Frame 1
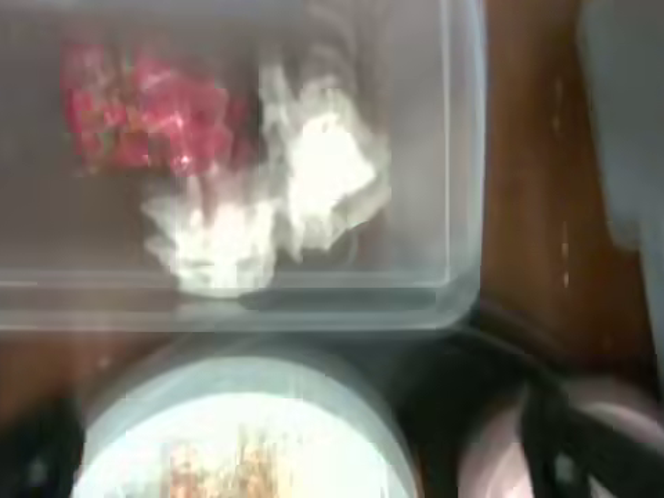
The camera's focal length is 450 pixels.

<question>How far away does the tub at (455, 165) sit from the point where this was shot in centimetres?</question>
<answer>27.3</answer>
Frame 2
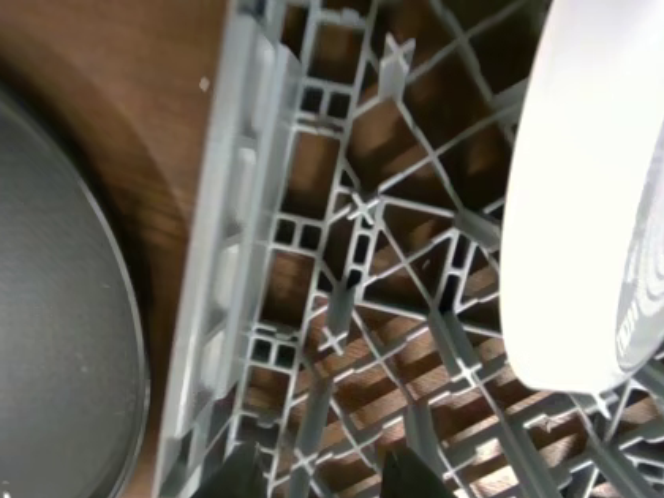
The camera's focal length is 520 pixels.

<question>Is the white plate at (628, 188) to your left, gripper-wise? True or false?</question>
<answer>false</answer>
